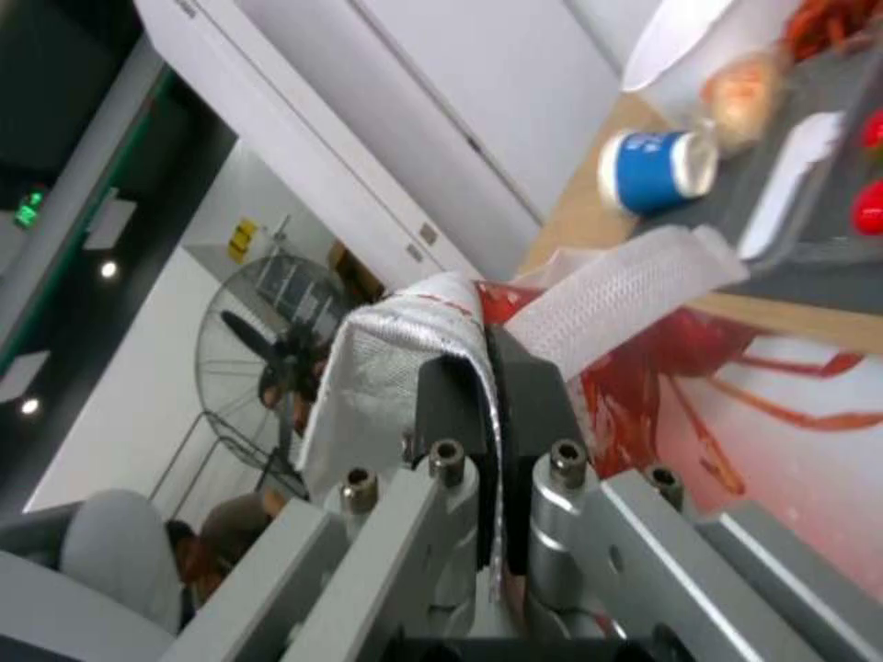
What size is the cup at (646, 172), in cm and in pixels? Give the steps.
Real span ≈ 13.0 cm
Edge pixels: (598, 172), (715, 174)
Span in the image = √((715 - 598)² + (174 - 172)²) = 117 px
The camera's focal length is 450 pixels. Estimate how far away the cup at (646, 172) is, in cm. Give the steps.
Distance = focal length · real span / span in the image = 450 · 13.0 / 117 = 50.0 cm
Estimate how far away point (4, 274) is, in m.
3.060
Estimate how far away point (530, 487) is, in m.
0.096
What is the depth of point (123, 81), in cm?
311.0
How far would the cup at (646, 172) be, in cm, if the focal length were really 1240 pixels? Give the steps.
Distance = focal length · real span / span in the image = 1240 · 13.0 / 117 = 137.8 cm
